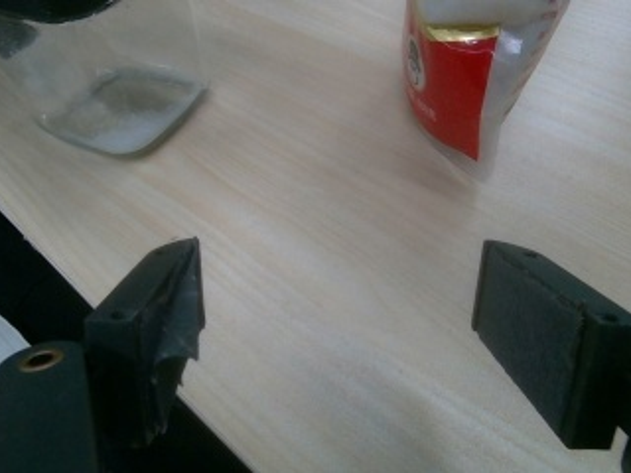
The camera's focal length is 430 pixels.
* **distance camera to the pouch at (462, 83):** 6.2 inches
* **sensor-to-point (298, 263) distance:** 6.5 inches
* **closer: point (316, 93) or point (280, 306):** point (280, 306)
